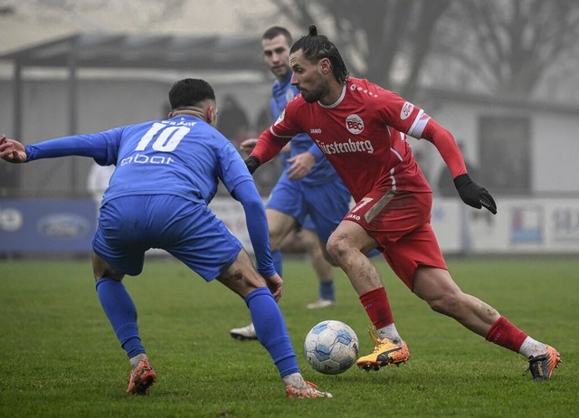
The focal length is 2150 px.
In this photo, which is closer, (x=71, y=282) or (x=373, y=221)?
(x=373, y=221)

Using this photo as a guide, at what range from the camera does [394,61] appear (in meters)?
66.0

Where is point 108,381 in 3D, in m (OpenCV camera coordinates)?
(-1.16, 1.10, 13.75)

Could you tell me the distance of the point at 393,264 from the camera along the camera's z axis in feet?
46.6

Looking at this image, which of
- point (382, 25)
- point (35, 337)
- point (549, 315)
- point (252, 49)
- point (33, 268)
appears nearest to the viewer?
point (35, 337)

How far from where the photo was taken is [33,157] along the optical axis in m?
12.4

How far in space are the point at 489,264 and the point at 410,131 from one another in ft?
96.8

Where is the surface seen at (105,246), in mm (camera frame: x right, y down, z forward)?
(-1048, 214, 12234)

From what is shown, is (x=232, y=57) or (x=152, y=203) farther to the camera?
(x=232, y=57)

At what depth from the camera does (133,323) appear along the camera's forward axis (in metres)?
12.9

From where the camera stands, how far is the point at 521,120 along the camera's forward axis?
6612cm

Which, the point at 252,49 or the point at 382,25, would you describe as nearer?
the point at 252,49

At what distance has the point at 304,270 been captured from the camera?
38.9 metres

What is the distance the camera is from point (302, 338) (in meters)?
18.5

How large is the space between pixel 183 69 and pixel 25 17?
795 inches

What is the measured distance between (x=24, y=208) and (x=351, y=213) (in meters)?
28.1

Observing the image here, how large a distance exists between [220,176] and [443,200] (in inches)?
1294

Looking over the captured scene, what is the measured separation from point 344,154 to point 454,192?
3609 centimetres

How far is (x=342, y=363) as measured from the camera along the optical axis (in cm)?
1360

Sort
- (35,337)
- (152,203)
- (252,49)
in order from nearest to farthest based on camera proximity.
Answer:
(152,203)
(35,337)
(252,49)

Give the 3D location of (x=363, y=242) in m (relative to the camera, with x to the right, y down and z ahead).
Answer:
(0.49, 0.22, 14.16)

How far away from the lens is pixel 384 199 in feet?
46.5

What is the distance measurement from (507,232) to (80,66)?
13.7 metres
